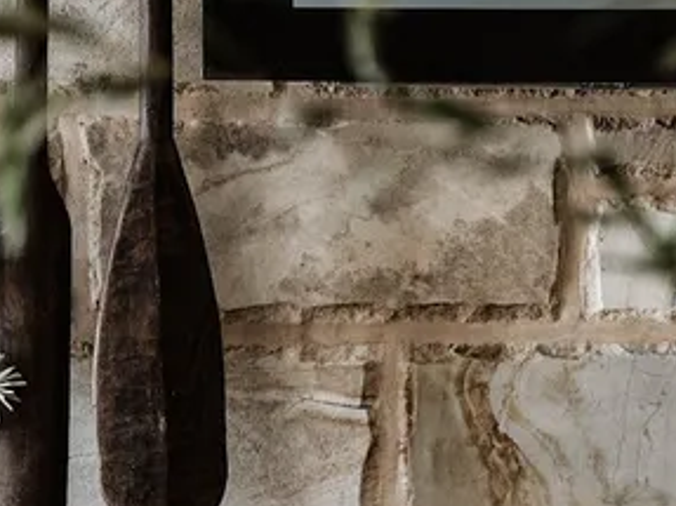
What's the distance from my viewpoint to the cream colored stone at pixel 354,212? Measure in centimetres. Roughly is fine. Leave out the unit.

275

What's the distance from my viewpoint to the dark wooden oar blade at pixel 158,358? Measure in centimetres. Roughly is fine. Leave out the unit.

261

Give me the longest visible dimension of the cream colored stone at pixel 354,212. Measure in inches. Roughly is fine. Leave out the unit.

19

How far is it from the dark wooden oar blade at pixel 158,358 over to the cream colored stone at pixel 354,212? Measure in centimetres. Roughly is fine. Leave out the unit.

29

